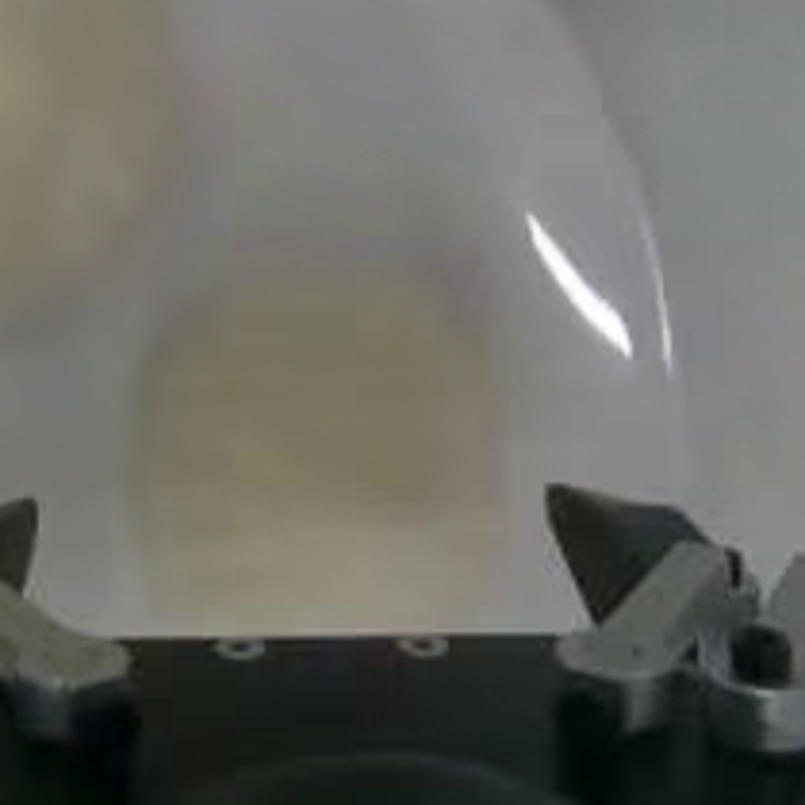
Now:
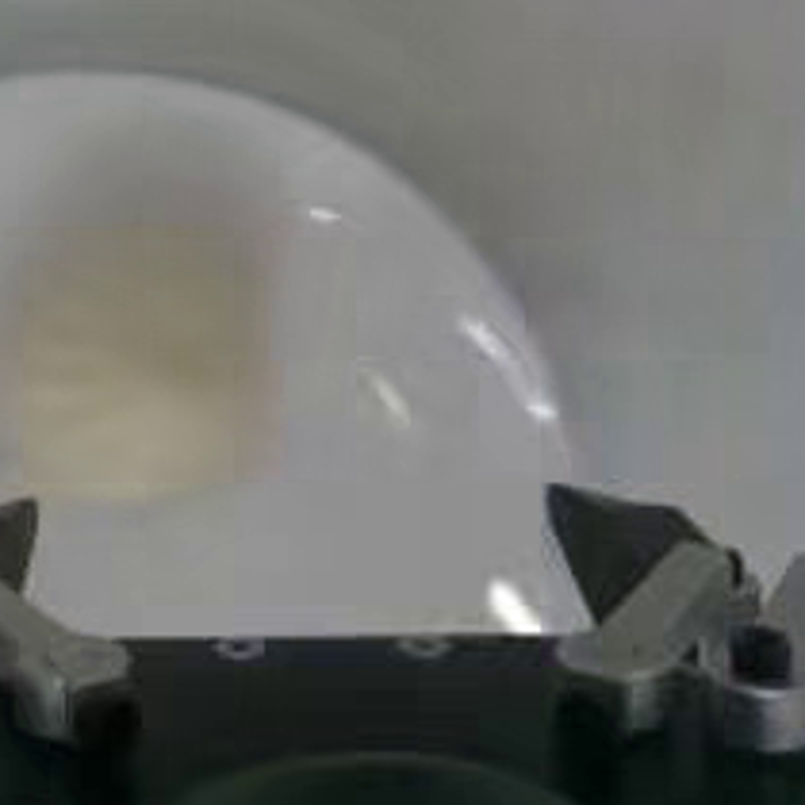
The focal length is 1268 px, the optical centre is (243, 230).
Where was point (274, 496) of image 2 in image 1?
[227, 273]
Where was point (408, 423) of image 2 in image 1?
[405, 149]
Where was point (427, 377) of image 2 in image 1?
[423, 80]
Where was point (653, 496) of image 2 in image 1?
[744, 233]
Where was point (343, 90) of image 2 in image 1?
out of view
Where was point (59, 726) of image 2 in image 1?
on the gripper
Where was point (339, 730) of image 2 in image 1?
on the gripper
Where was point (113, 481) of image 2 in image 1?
out of view
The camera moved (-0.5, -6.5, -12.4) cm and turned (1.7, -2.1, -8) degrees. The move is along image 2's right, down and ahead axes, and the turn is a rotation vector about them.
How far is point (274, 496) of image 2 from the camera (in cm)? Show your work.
Same point in image 1: (227, 273)
Lens distortion: small
Corrected for the turn = (227, 273) rotated by (-1.7, 2.1, 8) degrees = (265, 311)
Disparity in y = 311 - 496 = -185 px
Pixels from centre = 311 - 230 = 81 px
Depth = (focal length * move down - pixels from centre * move ahead) / disparity = (1268 * (-6.5) - 81 * (-12.4)) / (-185) = (-8242 - (-1004.4)) / (-185) = -7237.6 / (-185) = 39.1 cm
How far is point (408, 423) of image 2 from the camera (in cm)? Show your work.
Same point in image 1: (405, 149)
Lens distortion: small
Corrected for the turn = (405, 149) rotated by (-1.7, 2.1, 8) degrees = (459, 213)
Disparity in y = 213 - 423 = -210 px
Pixels from centre = 213 - 230 = -17 px
Depth = (focal length * move down - pixels from centre * move ahead) / disparity = (1268 * (-6.5) - (-17) * (-12.4)) / (-210) = (-8242 - 210.8) / (-210) = -8452.8 / (-210) = 40.3 cm
